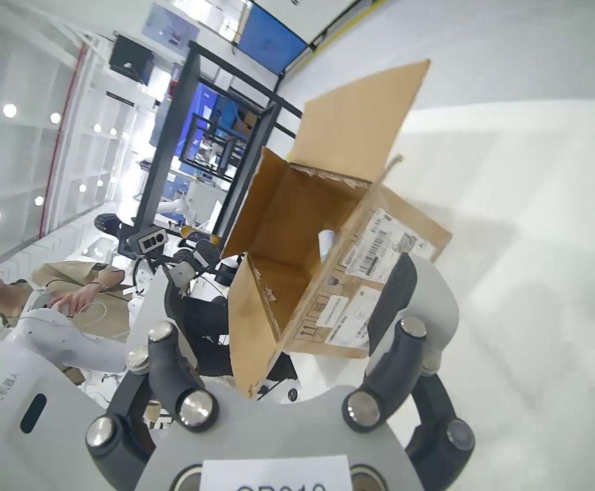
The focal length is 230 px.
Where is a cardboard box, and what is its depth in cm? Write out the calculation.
Pixel: (288, 302)
Endpoints: (316, 99), (348, 357)
Span in pixels = sqrt((348 - 316)^2 + (357 - 99)^2) = 260 px
Actual span ≈ 44.1 cm
Distance from the camera = focal length * actual span / span in pixels = 230 * 44.1 / 260 = 39.0 cm
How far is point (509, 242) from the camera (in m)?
0.245
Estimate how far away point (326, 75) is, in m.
2.574
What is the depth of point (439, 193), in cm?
33.6
